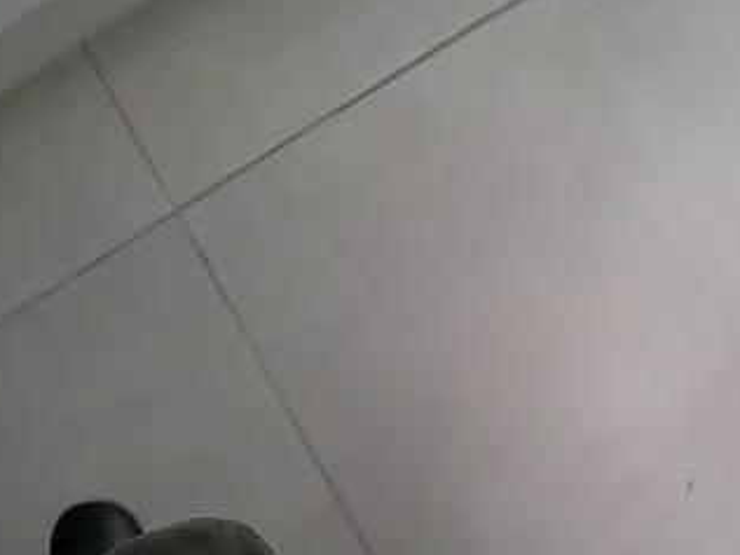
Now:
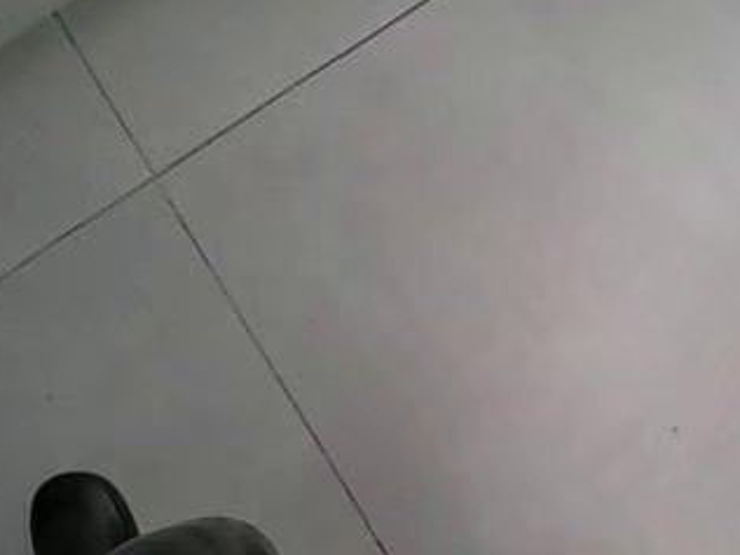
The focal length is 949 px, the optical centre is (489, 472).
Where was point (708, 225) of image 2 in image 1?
[728, 274]
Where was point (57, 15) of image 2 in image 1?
[84, 44]
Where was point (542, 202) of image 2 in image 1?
[560, 246]
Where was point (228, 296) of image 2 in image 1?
[245, 331]
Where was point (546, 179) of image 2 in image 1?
[566, 222]
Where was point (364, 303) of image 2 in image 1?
[379, 342]
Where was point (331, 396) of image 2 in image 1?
[344, 435]
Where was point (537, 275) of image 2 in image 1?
[554, 319]
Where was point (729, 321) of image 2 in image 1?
out of view
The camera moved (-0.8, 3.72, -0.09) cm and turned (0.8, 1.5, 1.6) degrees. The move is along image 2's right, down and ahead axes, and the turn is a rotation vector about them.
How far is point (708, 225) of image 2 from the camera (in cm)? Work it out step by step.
Same point in image 1: (728, 274)
Lens distortion: small
Without the rotation = (728, 274) rotated by (-0.8, -1.5, -1.6) degrees = (696, 283)
Disparity in y = 283 - 225 = 58 px
Pixels from centre = 283 - 472 = -189 px
Depth = (focal length × move down - pixels from centre × move ahead) / disparity = (949 × 3.72 - (-189) × (-0.09)) / 58 = (3530.28 - 17.01) / 58 = 3513.27 / 58 = 60.6 cm
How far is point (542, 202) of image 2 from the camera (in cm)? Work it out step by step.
Same point in image 1: (560, 246)
Lens distortion: small
Without the rotation = (560, 246) rotated by (-0.8, -1.5, -1.6) degrees = (529, 259)
Disparity in y = 259 - 202 = 57 px
Pixels from centre = 259 - 472 = -213 px
Depth = (focal length × move down - pixels from centre × move ahead) / disparity = (949 × 3.72 - (-213) × (-0.09)) / 57 = (3530.28 - 19.17) / 57 = 3511.11 / 57 = 61.6 cm
